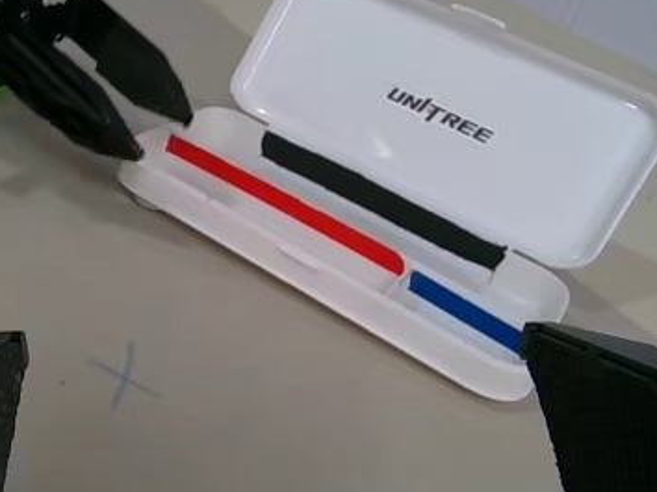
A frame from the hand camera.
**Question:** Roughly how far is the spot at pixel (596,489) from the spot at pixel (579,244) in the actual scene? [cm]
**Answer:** ~26.7 centimeters

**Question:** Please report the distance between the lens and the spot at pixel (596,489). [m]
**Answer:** ~0.085 meters

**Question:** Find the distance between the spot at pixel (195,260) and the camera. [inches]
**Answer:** ~12.0 inches

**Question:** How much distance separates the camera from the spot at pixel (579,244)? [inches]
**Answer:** ~13.4 inches

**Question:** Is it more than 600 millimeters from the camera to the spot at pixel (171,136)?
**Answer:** nope

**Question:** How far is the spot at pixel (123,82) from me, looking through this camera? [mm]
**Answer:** ~323 millimeters

